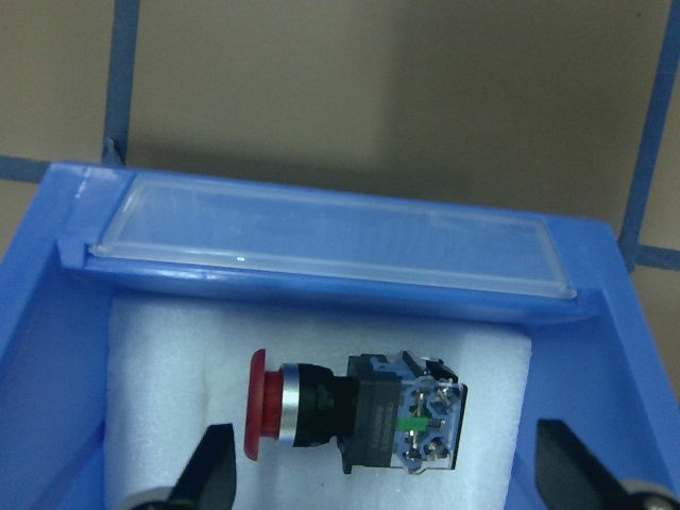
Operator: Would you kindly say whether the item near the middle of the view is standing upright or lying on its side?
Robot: Lying on its side.
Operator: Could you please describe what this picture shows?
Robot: A red mushroom-head push button with a black and clear switch block lies on a white liner inside a blue plastic bin, with two dark gripper fingertips at the bottom edge.
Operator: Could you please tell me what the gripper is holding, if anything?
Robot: Nothing; it is empty.
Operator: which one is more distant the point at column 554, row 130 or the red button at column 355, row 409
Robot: The point at column 554, row 130.
